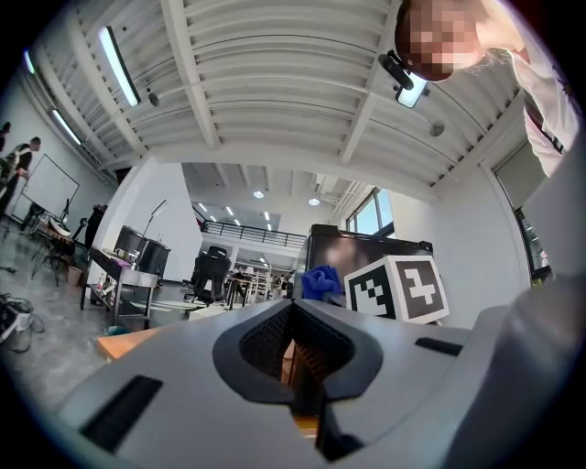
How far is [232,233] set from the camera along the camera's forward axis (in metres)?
6.569

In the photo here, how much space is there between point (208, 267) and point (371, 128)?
3.091m

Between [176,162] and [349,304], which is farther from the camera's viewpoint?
[176,162]

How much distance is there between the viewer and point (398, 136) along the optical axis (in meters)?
1.401

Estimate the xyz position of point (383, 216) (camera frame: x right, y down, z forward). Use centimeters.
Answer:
(299.7, -49.1, 410.1)

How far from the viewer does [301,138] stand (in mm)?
1763

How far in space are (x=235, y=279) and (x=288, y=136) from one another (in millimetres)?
3056

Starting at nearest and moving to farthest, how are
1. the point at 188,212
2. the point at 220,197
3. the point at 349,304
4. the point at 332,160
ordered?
the point at 349,304 → the point at 332,160 → the point at 188,212 → the point at 220,197

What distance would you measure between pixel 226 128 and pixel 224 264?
2.067 metres

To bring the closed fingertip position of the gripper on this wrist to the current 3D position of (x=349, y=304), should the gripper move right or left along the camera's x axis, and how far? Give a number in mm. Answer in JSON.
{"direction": "right", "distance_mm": 58}

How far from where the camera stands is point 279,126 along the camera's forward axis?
64.28 inches

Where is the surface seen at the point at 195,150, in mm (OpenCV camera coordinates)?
(-1603, -1337, 1820)

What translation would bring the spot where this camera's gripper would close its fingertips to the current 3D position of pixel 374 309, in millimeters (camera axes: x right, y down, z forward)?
(71, 21, 1)

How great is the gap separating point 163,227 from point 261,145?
346.6 cm

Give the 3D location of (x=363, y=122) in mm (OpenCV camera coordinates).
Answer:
(773, -1202, 1191)

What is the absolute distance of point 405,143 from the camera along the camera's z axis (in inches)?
57.09

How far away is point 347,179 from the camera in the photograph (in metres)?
1.966

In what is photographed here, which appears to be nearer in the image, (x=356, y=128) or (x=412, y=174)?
(x=356, y=128)

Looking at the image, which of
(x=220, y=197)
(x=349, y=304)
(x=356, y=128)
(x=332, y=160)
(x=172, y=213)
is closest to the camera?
(x=349, y=304)

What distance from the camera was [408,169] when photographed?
1.824m

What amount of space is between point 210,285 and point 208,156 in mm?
2022

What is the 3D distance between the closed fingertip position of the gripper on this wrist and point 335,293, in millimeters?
159

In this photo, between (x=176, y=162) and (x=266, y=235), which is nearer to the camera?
(x=176, y=162)

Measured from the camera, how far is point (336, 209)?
647.2 cm

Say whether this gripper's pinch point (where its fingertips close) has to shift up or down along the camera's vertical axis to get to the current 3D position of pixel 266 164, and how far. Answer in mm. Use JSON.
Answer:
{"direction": "up", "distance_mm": 1055}

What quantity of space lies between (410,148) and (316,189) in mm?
4556

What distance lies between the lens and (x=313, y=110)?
4.428 ft
